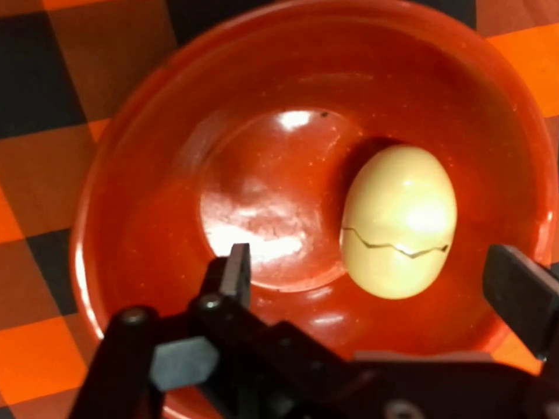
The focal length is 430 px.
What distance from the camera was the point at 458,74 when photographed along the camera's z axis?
0.138 metres

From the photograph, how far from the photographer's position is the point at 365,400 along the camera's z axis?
0.074m

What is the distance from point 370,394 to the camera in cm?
7.5

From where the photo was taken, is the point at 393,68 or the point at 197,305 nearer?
the point at 197,305

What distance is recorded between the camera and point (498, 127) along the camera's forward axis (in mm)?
148

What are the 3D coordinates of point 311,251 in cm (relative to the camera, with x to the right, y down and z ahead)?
(1.5, 2.0, 20.6)

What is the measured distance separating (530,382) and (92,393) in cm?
8.5

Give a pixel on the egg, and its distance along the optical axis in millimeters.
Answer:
[398,203], 159 millimeters

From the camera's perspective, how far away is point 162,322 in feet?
0.367

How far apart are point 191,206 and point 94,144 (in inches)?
1.81

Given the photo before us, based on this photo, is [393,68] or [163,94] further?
[393,68]

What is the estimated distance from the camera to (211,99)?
0.148 meters

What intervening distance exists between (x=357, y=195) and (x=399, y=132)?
37 millimetres

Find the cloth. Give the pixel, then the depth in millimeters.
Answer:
(6,76), 159 millimeters

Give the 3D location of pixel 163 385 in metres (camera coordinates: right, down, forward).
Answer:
(-0.030, 0.046, 0.112)

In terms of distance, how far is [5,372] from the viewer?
20.4cm

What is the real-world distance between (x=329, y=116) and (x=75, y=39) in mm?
102

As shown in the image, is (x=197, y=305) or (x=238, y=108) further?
(x=238, y=108)

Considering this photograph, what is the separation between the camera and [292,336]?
0.310 feet
